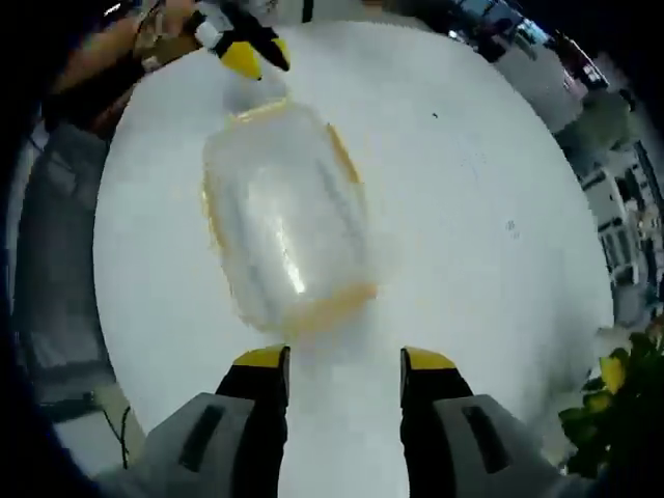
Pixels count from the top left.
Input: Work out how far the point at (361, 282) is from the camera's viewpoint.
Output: 0.207 m.
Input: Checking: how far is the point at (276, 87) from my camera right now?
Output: 0.259 m.
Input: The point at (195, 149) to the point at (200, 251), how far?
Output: 0.146 m.
